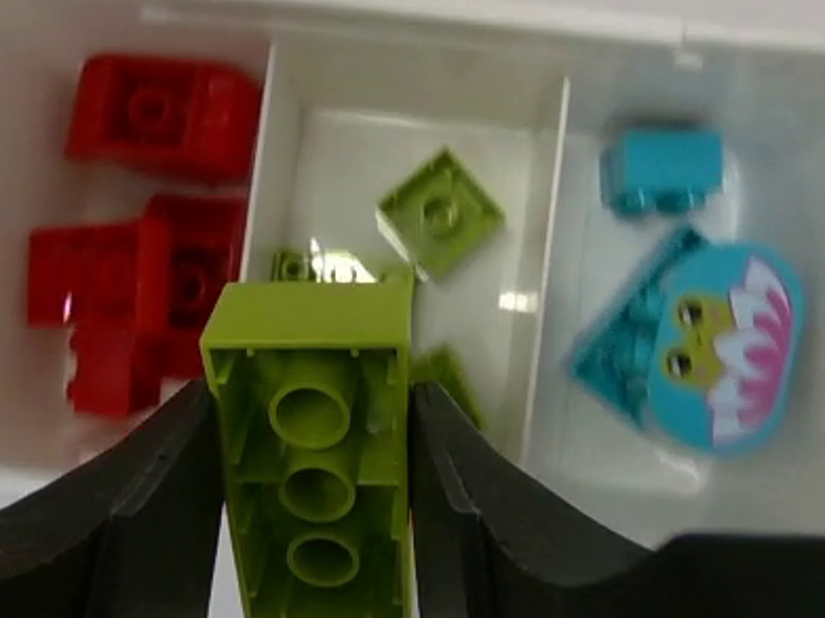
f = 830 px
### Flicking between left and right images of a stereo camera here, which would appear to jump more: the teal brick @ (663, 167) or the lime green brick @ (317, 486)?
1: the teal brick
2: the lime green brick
2

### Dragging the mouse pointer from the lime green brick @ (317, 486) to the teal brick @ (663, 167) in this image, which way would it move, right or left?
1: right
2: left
1

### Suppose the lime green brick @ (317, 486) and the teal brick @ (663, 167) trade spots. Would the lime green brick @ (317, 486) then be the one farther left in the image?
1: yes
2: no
2

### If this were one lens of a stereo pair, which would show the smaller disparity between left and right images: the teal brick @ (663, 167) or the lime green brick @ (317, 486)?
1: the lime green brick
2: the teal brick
2

